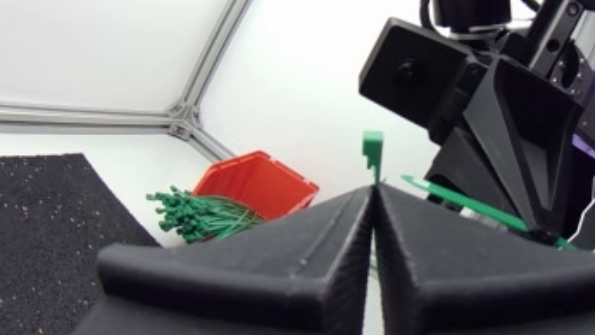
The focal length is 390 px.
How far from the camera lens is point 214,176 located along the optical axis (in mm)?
627

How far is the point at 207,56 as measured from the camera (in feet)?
3.004

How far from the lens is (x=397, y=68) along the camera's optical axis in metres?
0.191

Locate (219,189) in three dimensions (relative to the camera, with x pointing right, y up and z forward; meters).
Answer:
(-0.135, -0.040, 0.672)

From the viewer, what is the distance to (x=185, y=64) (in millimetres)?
909

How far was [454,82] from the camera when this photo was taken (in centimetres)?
18.1

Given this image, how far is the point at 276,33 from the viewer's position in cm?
86.6

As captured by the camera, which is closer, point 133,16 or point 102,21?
point 102,21

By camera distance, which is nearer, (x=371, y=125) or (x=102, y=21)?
(x=102, y=21)

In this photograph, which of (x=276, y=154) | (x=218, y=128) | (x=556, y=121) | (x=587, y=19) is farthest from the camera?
(x=218, y=128)

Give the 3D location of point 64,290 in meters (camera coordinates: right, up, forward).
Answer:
(-0.266, -0.149, 0.372)

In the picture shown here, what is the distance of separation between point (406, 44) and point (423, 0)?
0.078 meters

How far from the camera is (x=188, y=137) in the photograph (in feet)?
3.131

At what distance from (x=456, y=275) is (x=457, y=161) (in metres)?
0.121

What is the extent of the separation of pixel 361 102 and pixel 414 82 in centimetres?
62.2

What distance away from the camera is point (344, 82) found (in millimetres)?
812

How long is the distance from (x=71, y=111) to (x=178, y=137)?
0.315 meters

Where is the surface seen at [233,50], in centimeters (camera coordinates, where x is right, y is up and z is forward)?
(-16.2, 27.7, 92.0)

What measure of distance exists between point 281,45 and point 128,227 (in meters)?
0.535

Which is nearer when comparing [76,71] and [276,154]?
[76,71]

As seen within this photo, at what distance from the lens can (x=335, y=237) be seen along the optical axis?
6.4 centimetres

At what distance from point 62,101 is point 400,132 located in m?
0.687

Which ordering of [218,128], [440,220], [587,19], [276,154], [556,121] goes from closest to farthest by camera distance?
[440,220], [556,121], [587,19], [276,154], [218,128]
